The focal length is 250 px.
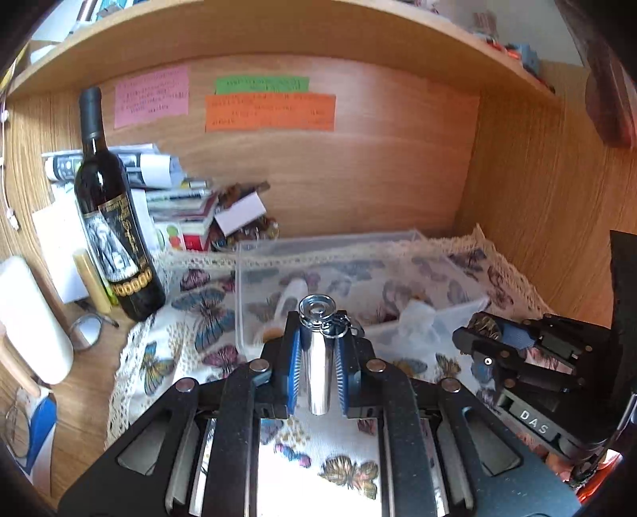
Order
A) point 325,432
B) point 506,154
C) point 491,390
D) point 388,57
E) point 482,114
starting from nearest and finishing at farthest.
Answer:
point 325,432
point 491,390
point 388,57
point 506,154
point 482,114

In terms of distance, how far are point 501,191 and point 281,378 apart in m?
0.485

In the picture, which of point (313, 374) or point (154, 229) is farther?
point (154, 229)

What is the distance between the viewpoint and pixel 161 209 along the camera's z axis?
0.253 meters

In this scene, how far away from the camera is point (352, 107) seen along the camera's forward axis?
1.123 feet

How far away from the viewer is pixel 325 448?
0.510 ft

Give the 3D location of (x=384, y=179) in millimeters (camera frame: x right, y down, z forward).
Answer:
(122, -144, 425)

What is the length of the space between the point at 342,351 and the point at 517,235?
0.430m

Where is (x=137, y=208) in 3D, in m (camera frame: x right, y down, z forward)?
(-0.217, -0.059, 0.232)

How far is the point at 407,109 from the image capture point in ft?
1.163

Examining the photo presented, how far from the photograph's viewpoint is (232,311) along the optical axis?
274mm

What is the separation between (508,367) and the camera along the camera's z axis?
0.099 metres

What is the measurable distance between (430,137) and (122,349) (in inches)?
23.22

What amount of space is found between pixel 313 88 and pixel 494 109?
35.4cm

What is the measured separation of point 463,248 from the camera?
429 mm

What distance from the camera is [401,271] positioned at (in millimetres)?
377

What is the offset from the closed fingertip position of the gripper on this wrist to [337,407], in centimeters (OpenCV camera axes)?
(1.7, 10.0, 6.0)

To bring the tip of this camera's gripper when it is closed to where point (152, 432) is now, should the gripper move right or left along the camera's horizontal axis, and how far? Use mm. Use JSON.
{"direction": "left", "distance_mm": 48}

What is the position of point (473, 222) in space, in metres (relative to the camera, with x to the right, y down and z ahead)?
(0.329, -0.074, 0.444)

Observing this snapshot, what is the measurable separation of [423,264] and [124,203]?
0.439 m

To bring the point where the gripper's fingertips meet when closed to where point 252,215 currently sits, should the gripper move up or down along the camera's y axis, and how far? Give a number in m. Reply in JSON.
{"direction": "up", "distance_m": 0.093}

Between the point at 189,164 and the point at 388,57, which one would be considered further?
the point at 189,164

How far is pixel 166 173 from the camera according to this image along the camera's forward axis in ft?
0.772

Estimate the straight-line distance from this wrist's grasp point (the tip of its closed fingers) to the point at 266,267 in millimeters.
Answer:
231

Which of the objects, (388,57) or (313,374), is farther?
(388,57)

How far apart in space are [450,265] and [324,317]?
1.218 ft

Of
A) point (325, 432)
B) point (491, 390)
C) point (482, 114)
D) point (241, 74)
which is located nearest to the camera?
point (325, 432)
